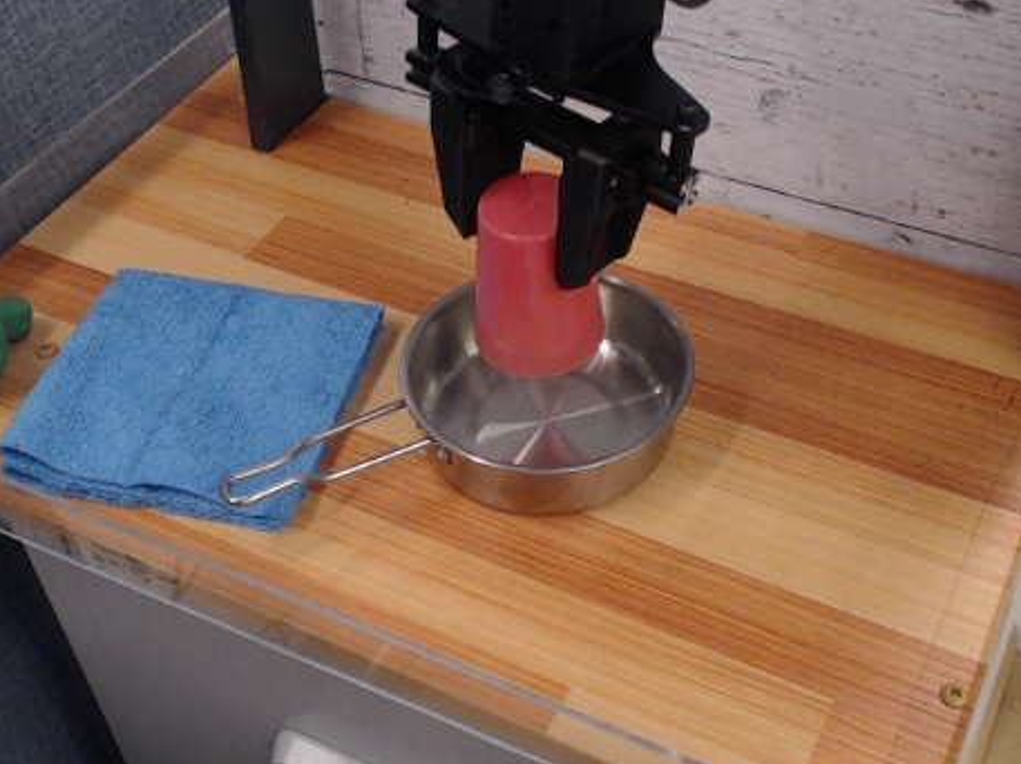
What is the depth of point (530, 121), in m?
0.391
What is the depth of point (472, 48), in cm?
39.7
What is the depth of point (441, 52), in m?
0.408
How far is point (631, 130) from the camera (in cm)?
37.1
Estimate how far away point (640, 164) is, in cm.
37.2
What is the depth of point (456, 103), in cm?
39.2
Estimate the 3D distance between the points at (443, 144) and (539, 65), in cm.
5.0
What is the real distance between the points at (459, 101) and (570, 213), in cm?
4.6
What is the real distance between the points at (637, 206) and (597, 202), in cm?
2.8
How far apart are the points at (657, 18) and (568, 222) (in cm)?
6.3
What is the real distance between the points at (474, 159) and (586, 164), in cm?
5.1
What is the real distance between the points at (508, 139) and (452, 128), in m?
0.026
